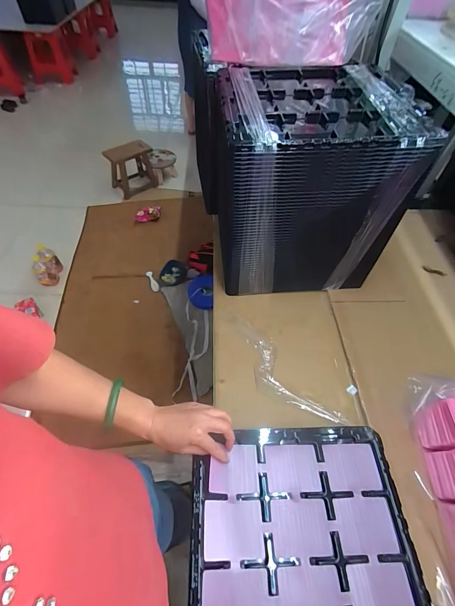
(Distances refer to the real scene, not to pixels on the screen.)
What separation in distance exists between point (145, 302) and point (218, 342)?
0.99 metres

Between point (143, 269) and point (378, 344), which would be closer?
point (378, 344)

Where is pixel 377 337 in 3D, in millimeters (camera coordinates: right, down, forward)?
(364, 84, 726)

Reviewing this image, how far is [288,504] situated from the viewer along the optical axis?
488mm

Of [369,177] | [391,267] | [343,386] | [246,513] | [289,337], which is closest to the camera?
[246,513]

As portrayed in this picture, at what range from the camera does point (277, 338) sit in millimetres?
740

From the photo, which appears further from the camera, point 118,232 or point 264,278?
point 118,232

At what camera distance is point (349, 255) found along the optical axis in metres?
0.69

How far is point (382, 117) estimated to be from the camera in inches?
21.70

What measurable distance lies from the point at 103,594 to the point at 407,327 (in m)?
0.76

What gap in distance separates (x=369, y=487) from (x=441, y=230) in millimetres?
801

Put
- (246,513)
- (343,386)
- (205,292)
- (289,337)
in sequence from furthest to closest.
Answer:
(205,292)
(289,337)
(343,386)
(246,513)

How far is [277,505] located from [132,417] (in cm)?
27.3

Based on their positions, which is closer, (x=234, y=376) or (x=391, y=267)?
(x=234, y=376)

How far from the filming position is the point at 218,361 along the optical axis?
0.70m

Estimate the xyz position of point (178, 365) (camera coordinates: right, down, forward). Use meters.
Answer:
(-0.236, 0.297, 1.435)

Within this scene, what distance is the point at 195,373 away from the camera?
4.589 ft

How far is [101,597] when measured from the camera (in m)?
0.25

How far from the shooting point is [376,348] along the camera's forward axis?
2.333 feet

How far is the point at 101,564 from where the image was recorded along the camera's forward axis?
0.843 feet

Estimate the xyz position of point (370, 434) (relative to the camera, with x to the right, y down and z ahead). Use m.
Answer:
(0.259, 0.239, 0.547)

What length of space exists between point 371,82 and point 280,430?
0.75m

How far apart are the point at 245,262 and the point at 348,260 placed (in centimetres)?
24.5
